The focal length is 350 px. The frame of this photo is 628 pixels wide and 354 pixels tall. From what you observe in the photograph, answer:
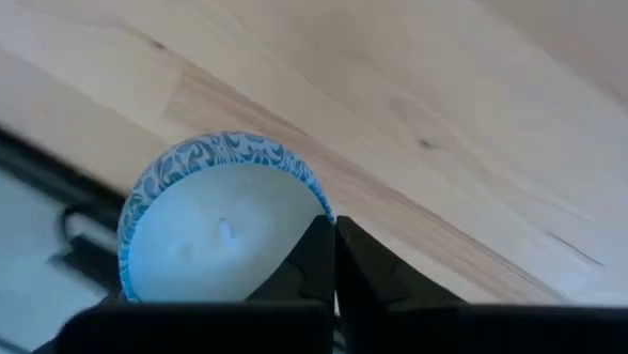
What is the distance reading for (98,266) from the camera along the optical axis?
18.2 centimetres

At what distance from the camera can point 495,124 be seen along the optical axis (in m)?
0.174

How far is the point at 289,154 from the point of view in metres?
0.107

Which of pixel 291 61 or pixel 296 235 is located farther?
pixel 291 61

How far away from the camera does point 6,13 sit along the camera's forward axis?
16.8 cm

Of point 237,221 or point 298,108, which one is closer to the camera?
point 237,221

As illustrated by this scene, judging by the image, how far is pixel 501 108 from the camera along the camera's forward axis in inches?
6.72

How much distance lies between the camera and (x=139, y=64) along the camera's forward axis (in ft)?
0.570

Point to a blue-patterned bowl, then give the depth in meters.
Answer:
[219, 222], 0.103 meters

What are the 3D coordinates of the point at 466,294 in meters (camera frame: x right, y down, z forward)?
(0.093, 0.072, 0.216)

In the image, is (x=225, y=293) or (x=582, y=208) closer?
(x=225, y=293)

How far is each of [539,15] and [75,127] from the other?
0.241 meters

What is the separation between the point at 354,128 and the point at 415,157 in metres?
0.036

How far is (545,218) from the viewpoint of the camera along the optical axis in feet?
0.629

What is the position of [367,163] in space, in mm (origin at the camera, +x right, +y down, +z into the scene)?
(29, -7, 186)

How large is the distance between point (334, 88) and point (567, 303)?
0.626 feet

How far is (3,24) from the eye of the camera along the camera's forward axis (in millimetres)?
171

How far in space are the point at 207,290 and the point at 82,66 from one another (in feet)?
0.480
